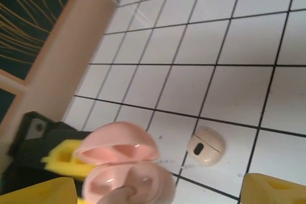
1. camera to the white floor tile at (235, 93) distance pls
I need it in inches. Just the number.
15.7
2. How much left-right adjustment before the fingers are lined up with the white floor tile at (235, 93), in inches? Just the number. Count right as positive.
+5.1
